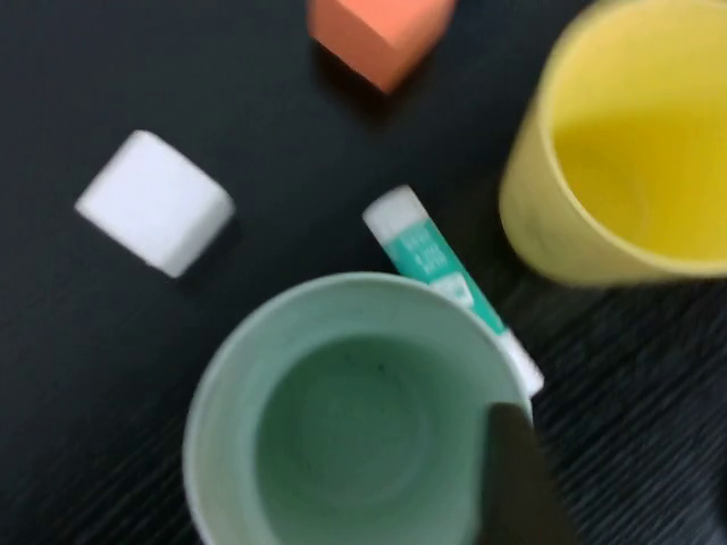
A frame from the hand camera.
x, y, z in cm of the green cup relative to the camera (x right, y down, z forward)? -0.8, 5.3, 22.2
